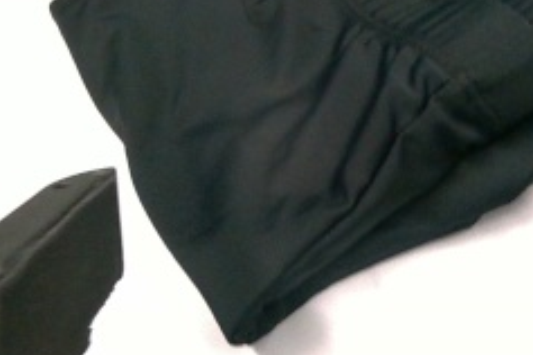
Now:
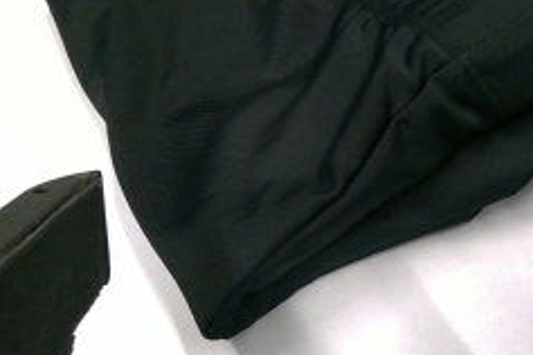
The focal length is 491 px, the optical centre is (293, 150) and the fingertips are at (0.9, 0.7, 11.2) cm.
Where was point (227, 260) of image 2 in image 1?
[249, 272]
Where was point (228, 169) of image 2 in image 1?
[244, 185]
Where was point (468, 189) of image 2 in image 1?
[470, 198]
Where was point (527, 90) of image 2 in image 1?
[521, 106]
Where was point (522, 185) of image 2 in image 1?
[519, 192]
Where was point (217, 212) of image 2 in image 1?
[236, 226]
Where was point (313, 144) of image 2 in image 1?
[324, 160]
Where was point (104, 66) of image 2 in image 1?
[118, 85]
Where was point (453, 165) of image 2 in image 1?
[455, 176]
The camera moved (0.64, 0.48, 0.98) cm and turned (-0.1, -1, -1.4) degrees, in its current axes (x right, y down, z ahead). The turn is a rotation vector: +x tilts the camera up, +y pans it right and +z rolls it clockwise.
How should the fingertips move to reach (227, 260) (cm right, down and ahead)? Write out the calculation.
Match in image 1: (249, 272)
Lens distortion: small
With the camera's turn undone = (249, 272) rotated by (0.1, 1, 1.4) degrees = (255, 270)
Disparity in x = 255 - 227 = 28 px
Pixels from centre = 255 - 293 = -38 px
Depth = (focal length * move right - pixels from centre * move ahead) / disparity = (491 * 0.64 - (-38) * 0.98) / 28 = (314.24 - (-37.24)) / 28 = 351.48 / 28 = 12.6 cm
Right of the camera = (x - centre x) * depth / focal length = (227 - 293) * 12.6 / 491 = -1.7 cm
Down from the camera = (y - centre y) * depth / focal length = (260 - 150) * 12.6 / 491 = 2.8 cm
From the fingertips = (right, down, depth) - fingertips = (-1.7, 2.8, 12.6) - (0.9, 0.7, 11.2) = (-2.6, 2.1, 1.4) cm
Would closing now pinch that exact spot? no
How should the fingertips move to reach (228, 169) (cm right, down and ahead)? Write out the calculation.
Match in image 1: (244, 185)
Lens distortion: small
With the camera's turn undone = (244, 185) rotated by (0.1, 1, 1.4) degrees = (252, 183)
Disparity in x = 252 - 228 = 24 px
Pixels from centre = 252 - 293 = -41 px
Depth = (focal length * move right - pixels from centre * move ahead) / disparity = (491 * 0.64 - (-41) * 0.98) / 24 = (314.24 - (-40.18)) / 24 = 354.42 / 24 = 14.8 cm
Right of the camera = (x - centre x) * depth / focal length = (228 - 293) * 14.8 / 491 = -2.0 cm
Down from the camera = (y - centre y) * depth / focal length = (169 - 150) * 14.8 / 491 = 0.6 cm
From the fingertips = (right, down, depth) - fingertips = (-2.0, 0.6, 14.8) - (0.9, 0.7, 11.2) = (-2.9, -0.1, 3.6) cm
Would closing now pinch that exact spot? no
